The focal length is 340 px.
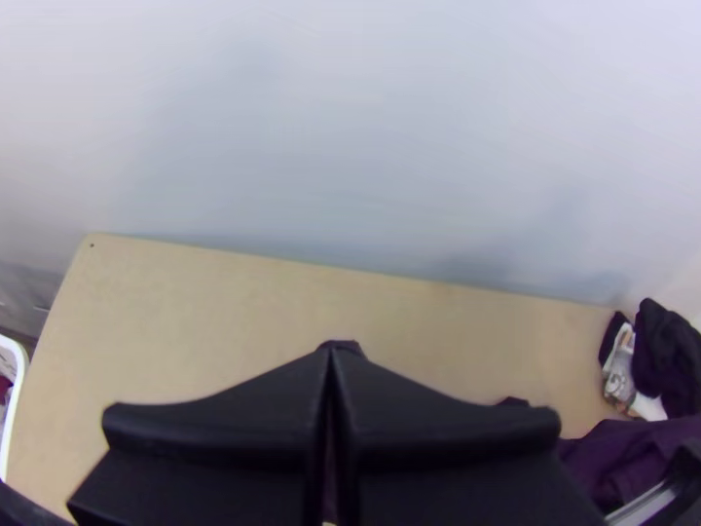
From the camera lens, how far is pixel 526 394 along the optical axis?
17.59 inches

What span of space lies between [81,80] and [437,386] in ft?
1.970

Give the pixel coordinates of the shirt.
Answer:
[654,448]

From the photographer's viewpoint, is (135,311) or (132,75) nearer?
(132,75)

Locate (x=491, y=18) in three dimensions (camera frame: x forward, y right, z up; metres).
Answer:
(0.254, 0.148, 0.248)

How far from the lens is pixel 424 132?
370 mm

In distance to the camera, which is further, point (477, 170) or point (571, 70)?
point (477, 170)

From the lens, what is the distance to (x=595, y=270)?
2.001ft

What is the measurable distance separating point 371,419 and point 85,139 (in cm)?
47.5

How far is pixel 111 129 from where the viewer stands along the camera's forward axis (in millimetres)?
313

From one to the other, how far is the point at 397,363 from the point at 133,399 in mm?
344

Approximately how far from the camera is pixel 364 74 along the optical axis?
31.0cm

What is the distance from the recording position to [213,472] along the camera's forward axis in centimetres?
3.7

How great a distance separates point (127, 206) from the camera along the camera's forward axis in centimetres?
41.2

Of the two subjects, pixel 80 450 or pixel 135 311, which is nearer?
pixel 80 450

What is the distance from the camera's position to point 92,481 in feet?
0.093

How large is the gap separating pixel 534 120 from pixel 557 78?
66 millimetres

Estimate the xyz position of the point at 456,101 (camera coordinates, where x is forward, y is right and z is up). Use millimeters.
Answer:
(336, 121, 182)
